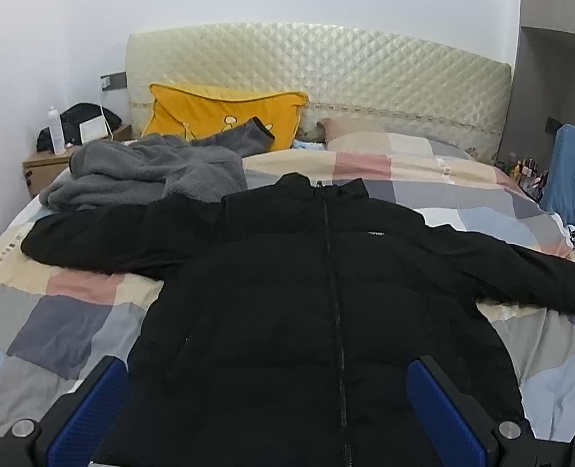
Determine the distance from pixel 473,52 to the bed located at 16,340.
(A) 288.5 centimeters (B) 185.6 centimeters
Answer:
B
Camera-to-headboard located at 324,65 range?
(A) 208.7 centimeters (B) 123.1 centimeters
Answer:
B
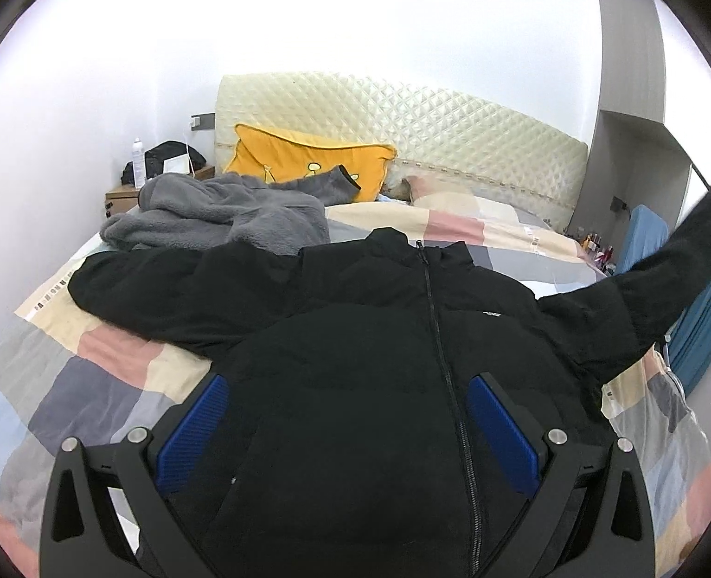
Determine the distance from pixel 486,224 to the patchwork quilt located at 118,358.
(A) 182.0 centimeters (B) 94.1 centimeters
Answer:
B
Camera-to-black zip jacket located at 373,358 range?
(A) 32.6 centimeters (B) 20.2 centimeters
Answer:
A
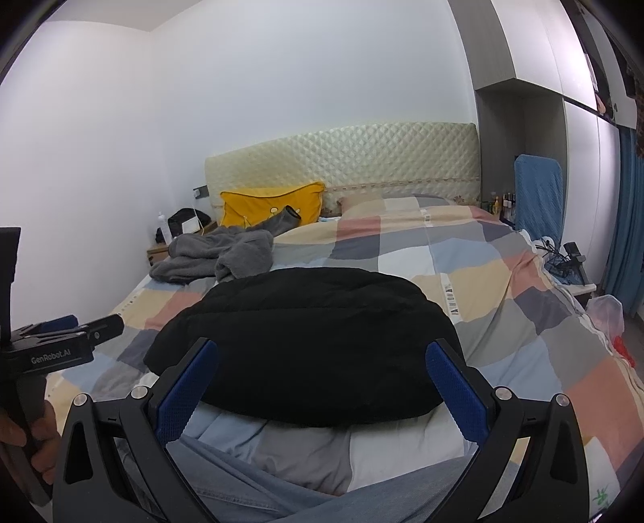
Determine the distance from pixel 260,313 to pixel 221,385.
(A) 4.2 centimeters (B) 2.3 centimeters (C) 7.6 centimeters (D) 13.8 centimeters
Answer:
D
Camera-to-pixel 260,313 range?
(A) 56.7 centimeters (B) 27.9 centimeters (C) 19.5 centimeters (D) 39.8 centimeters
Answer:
D
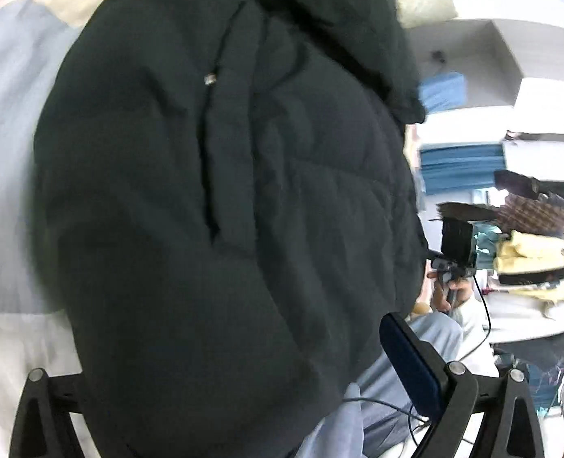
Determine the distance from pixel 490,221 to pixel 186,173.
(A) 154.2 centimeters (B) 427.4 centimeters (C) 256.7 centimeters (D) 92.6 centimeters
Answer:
A
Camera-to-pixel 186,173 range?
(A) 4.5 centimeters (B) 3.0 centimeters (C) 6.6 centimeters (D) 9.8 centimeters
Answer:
D
